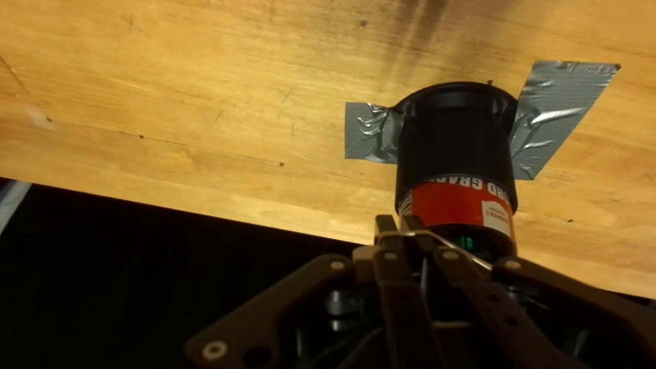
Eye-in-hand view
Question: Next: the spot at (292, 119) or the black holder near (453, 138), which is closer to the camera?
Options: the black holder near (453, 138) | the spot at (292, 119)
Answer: the black holder near (453, 138)

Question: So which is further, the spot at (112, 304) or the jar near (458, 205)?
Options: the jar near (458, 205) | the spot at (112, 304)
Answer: the spot at (112, 304)

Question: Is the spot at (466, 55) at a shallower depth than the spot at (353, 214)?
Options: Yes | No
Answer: Yes

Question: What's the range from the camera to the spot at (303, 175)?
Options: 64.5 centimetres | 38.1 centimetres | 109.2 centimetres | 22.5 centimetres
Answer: 38.1 centimetres

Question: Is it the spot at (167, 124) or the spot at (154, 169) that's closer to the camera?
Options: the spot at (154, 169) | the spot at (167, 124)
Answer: the spot at (167, 124)

